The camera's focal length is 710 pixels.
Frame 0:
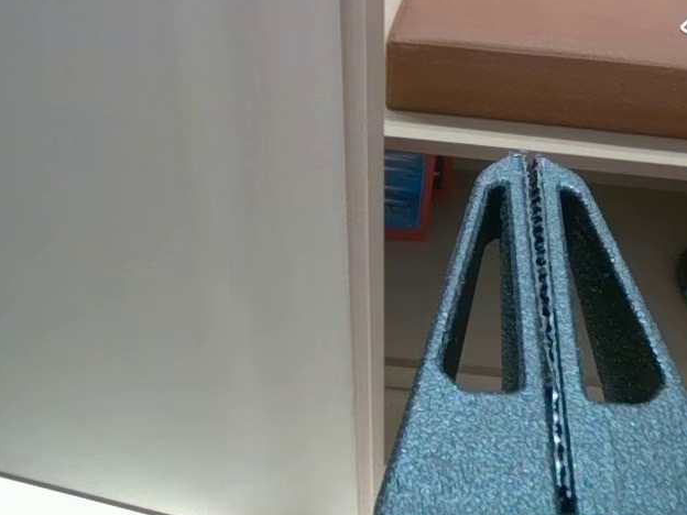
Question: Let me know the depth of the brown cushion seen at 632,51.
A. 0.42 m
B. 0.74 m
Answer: B. 0.74 m

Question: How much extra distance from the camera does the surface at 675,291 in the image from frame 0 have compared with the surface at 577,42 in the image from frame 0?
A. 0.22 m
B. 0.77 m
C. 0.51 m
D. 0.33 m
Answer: D. 0.33 m

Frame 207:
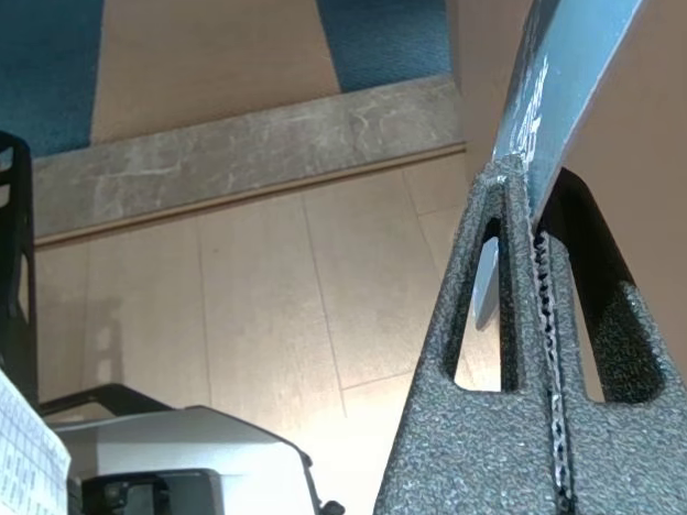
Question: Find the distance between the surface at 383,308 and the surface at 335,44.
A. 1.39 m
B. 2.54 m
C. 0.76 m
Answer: C. 0.76 m

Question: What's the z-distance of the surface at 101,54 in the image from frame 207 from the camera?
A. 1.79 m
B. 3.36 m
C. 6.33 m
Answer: A. 1.79 m

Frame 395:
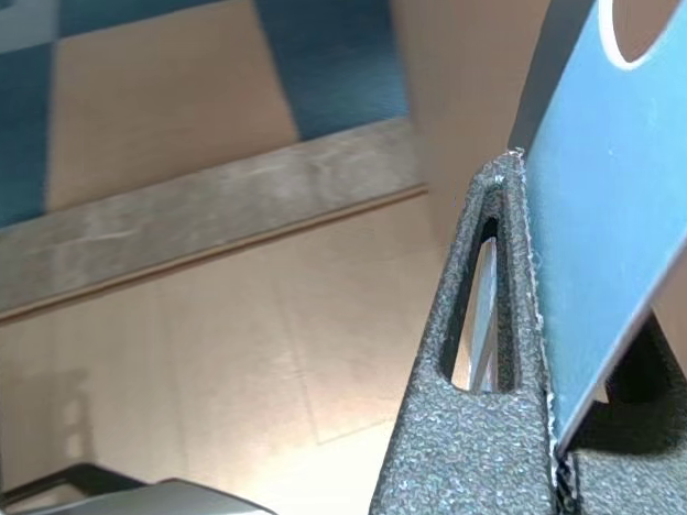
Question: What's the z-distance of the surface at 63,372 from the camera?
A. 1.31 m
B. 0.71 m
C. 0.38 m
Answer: A. 1.31 m

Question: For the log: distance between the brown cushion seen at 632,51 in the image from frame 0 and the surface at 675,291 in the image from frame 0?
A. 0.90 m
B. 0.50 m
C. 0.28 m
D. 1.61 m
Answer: B. 0.50 m

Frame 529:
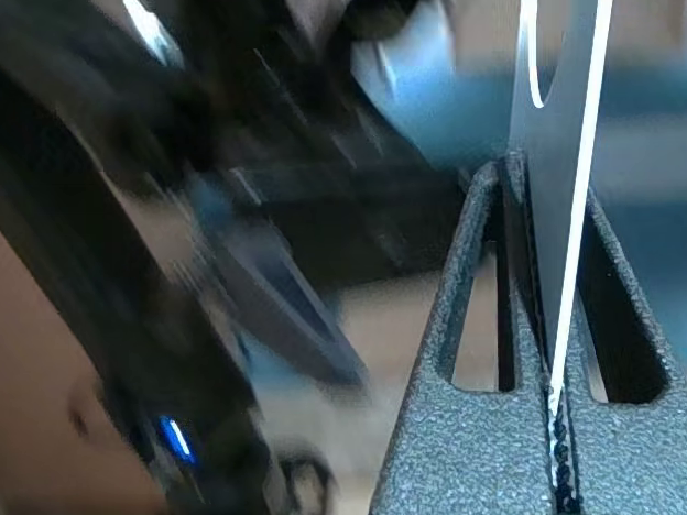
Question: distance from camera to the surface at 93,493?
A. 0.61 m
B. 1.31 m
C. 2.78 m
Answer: B. 1.31 m

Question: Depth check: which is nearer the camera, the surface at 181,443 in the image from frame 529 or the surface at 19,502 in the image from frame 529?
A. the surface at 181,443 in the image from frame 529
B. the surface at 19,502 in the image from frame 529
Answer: A. the surface at 181,443 in the image from frame 529

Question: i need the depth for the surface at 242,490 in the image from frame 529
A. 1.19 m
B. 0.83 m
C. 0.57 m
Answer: C. 0.57 m

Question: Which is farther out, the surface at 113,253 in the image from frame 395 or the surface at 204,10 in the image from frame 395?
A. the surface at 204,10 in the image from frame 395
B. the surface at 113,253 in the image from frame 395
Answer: A. the surface at 204,10 in the image from frame 395

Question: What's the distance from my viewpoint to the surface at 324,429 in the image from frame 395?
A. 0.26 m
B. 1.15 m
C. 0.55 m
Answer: B. 1.15 m

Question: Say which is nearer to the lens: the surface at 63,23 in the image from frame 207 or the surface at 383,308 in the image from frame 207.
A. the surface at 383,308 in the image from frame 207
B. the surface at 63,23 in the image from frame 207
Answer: A. the surface at 383,308 in the image from frame 207

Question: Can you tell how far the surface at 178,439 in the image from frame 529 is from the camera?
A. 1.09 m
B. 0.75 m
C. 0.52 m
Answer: C. 0.52 m

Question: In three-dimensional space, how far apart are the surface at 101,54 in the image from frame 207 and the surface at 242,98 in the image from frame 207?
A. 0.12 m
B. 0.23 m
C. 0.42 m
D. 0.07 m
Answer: C. 0.42 m

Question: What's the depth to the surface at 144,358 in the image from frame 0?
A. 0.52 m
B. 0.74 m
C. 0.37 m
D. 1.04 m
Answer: B. 0.74 m

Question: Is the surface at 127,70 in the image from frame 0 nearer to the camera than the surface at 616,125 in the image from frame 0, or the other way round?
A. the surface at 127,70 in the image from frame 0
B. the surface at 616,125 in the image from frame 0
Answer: A. the surface at 127,70 in the image from frame 0

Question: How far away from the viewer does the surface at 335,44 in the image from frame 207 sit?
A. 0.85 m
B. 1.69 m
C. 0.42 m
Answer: B. 1.69 m

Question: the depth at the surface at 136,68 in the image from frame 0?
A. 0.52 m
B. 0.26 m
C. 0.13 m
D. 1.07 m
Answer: A. 0.52 m

